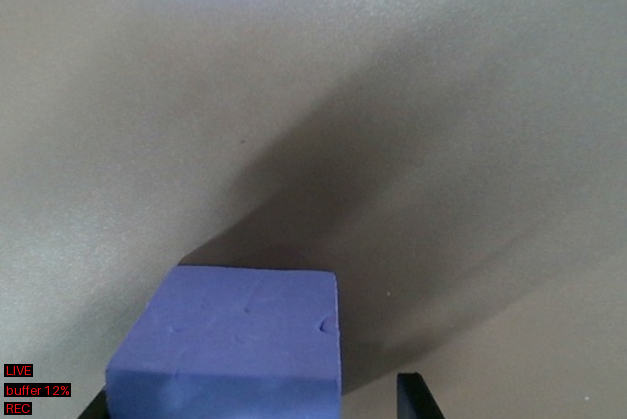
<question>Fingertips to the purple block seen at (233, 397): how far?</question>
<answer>The gap is 0.05 m.</answer>
